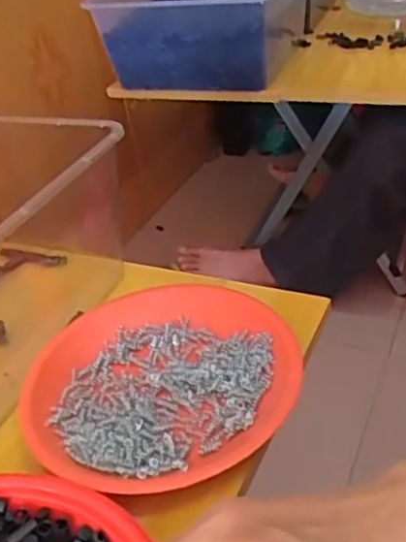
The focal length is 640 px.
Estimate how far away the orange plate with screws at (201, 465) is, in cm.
46.5
